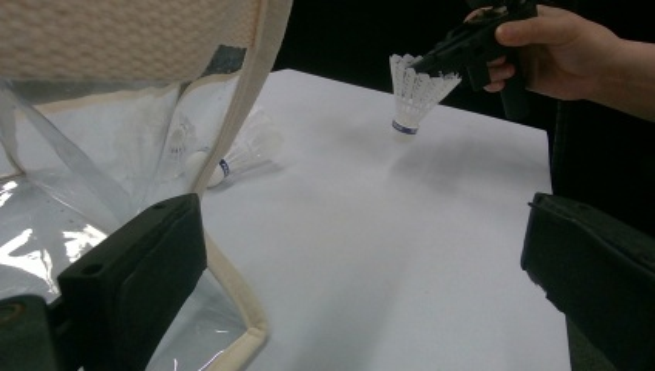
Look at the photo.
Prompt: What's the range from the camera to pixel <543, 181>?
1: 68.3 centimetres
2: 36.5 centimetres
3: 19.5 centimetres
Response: 2

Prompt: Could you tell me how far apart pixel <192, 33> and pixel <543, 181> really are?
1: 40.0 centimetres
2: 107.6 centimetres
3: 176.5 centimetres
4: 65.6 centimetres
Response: 1

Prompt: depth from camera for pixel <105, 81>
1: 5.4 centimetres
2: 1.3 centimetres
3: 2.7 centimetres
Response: 1

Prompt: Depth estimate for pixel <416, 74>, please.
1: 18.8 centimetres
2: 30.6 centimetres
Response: 2

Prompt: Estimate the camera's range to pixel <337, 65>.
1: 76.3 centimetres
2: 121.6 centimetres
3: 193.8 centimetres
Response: 1

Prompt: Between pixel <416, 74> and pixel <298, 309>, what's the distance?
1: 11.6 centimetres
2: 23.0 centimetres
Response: 2

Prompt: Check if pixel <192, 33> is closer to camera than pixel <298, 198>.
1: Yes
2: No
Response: 1

